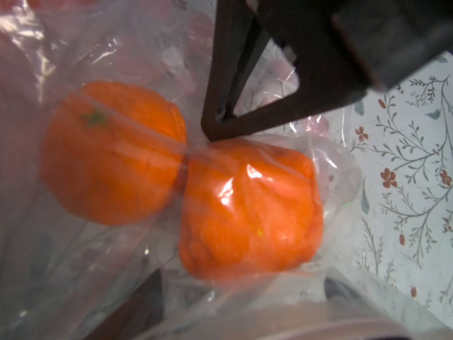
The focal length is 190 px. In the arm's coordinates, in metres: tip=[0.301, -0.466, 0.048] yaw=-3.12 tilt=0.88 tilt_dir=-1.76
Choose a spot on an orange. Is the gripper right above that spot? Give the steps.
Orange: pixel (251, 227)
Where the gripper would land: (233, 271)
Error right in the picture ~ -0.003 m
Error up in the picture ~ 0.021 m
Picture right, in the arm's axes = (cos(yaw), sin(yaw)) = (cos(-3.12), sin(-3.12)) = (-1.000, -0.022)
Picture up, in the arm's axes = (-sin(yaw), cos(yaw)) = (0.022, -1.000)
Move = error right * picture right + error up * picture up = -0.003 * (-1.000, -0.022) + 0.021 * (0.022, -1.000) = (0.003, -0.021) m
New position = tip + move = (0.301, -0.466) + (0.003, -0.021) = (0.304, -0.487) m
Length of the move = sqrt(0.003**2 + (-0.021)**2) = 0.021 m
Lined up (within 0.02 m)? 0.021 >= 0.02, so no
